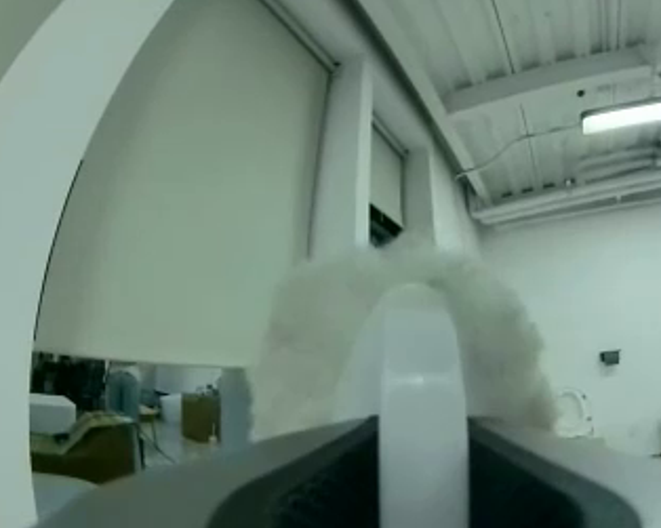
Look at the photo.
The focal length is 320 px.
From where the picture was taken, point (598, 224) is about 229 cm away.
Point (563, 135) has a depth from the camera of 201 cm.
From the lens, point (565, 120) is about 187 cm away.
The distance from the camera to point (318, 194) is 127 cm.
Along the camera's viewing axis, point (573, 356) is 218 cm out.
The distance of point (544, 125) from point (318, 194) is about 197 cm.
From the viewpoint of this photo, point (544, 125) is 196 cm away.
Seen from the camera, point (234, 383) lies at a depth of 131 cm.
